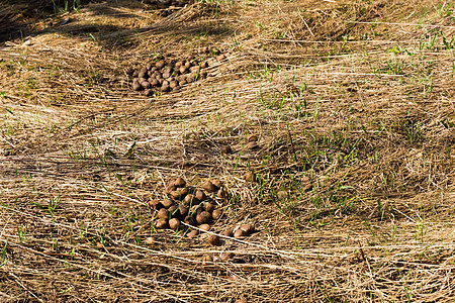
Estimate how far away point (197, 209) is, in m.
2.87
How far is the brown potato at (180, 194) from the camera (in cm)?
292.8
